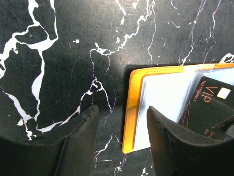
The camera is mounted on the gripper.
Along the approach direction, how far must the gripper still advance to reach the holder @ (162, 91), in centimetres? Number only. 1.9
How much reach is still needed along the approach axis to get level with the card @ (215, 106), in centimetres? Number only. 0.9
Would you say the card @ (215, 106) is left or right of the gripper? right
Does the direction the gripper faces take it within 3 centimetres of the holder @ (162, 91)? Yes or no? No.
